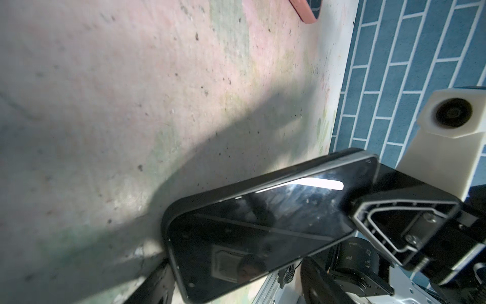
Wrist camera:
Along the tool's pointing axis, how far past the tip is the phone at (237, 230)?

About 0.4 inches.

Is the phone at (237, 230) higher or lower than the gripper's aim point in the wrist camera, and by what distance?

I'd say 0.5 inches up.

